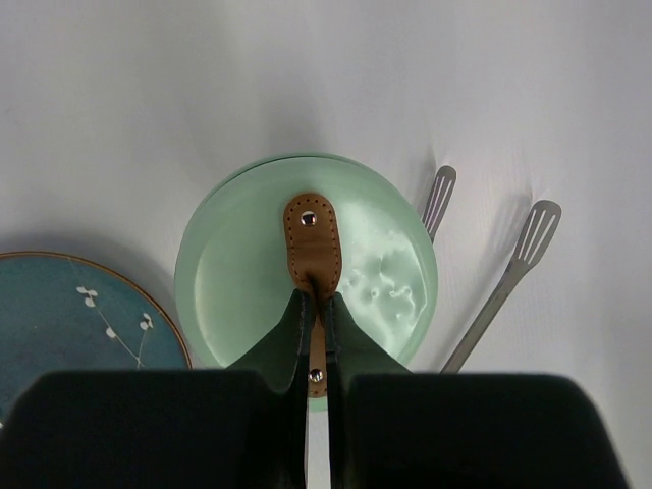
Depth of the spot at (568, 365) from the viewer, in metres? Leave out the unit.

0.39

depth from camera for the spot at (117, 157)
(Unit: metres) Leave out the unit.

0.30

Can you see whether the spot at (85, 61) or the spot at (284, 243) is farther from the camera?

spot at (85, 61)

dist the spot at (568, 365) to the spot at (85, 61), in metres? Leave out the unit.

0.49

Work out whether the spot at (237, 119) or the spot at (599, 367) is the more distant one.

spot at (599, 367)

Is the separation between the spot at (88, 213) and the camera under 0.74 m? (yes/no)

Yes

